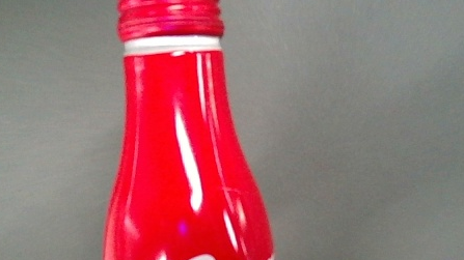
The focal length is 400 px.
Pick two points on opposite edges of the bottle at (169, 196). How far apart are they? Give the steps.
Actual span ≈ 4.0 cm
Opposite edges: (111, 200), (259, 192)
Span in the image = sqrt((259 - 111)^2 + (200 - 192)^2) = 148 px
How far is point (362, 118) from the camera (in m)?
0.25
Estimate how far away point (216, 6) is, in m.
0.10
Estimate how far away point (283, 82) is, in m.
0.24
